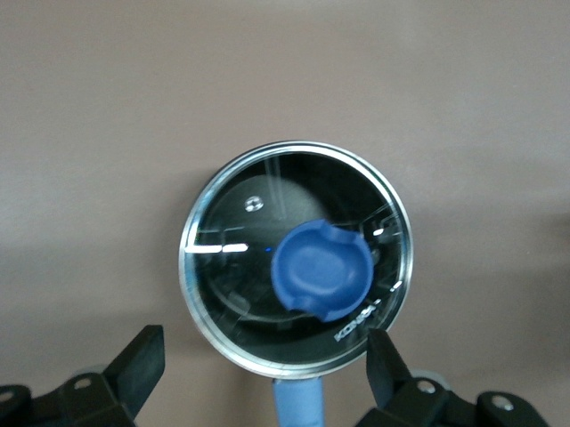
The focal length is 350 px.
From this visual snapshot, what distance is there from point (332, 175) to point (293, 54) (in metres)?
0.136

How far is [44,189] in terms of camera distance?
0.293 meters

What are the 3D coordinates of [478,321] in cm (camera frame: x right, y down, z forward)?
(21.0, 11.5, 37.6)

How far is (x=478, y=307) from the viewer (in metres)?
0.376

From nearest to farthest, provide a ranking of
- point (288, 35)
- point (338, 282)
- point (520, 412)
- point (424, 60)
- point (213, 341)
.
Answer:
point (520, 412) < point (338, 282) < point (213, 341) < point (288, 35) < point (424, 60)

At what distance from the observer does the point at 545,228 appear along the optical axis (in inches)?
15.51

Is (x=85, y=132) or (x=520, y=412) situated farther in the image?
(x=85, y=132)

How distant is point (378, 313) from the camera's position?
0.862 ft

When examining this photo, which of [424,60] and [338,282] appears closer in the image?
[338,282]

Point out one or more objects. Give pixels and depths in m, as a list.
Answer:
- lid (232, 258): 0.303 m
- blue handle (299, 402): 0.256 m

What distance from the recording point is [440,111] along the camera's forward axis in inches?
14.46

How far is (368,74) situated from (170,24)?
196 millimetres

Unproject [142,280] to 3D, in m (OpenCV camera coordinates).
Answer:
(-0.131, 0.057, 0.308)

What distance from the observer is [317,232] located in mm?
202

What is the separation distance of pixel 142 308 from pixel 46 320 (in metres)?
0.078

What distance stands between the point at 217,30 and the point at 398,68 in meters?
0.186

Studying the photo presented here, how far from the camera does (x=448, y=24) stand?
0.369 metres

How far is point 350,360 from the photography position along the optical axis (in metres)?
0.253
